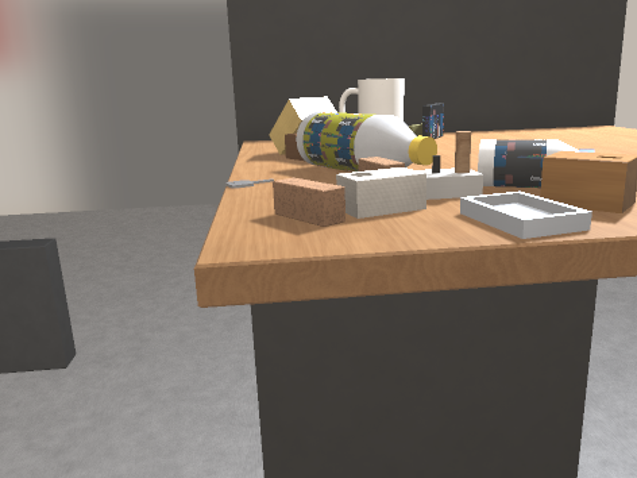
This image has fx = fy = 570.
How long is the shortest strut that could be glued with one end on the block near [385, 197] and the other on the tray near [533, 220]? 3.2 centimeters
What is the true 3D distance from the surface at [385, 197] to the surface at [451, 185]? 8.8 centimeters
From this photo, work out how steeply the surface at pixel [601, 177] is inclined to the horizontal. 90 deg
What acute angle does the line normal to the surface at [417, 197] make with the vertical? 90 deg
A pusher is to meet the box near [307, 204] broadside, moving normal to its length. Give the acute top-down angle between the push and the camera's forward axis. 50 deg
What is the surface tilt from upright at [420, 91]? 0 deg
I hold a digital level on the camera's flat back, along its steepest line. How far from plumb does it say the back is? 16 deg
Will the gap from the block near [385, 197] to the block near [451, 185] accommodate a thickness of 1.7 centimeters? no
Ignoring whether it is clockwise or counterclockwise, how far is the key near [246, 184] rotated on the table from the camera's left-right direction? 26 deg
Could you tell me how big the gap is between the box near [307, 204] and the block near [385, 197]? 1.4 centimeters
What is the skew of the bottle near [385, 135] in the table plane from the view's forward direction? 34 deg
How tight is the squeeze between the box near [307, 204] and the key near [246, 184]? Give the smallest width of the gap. 13.4 centimeters
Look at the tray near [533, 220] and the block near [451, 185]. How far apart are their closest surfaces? 5.1 centimeters
